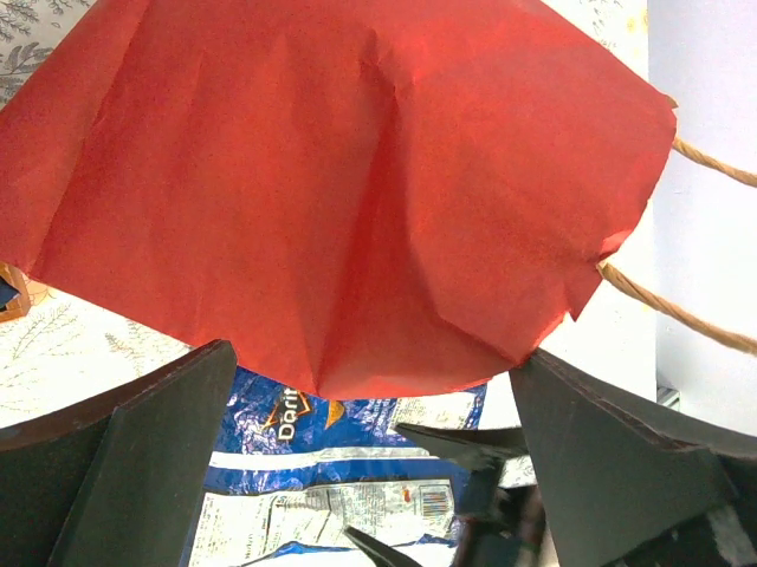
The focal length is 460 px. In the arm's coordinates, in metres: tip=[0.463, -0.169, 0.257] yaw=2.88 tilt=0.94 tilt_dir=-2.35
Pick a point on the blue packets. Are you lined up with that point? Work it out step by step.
Blue packets: pixel (319, 477)
Where the gripper would land, going straight down: (194, 288)
Gap right in the picture ≈ 0.091 m
Gap up in the picture ≈ -0.166 m
Picture right, in the arm's axes = (cos(yaw), sin(yaw)) = (cos(2.88), sin(2.88)) = (-0.966, 0.259)
Picture up, in the arm's axes = (-sin(yaw), cos(yaw)) = (-0.259, -0.966)
Move = gap right · picture right + gap up · picture up = 0.091 · (-0.966, 0.259) + (-0.166) · (-0.259, -0.966) = (-0.045, 0.184) m
Target = tip + move = (0.463, -0.169) + (-0.045, 0.184) = (0.418, 0.015) m
Distance to move = √((-0.045)² + 0.184²) = 0.189 m
Lined up (within 0.02 m)? 0.189 ≥ 0.02, so no
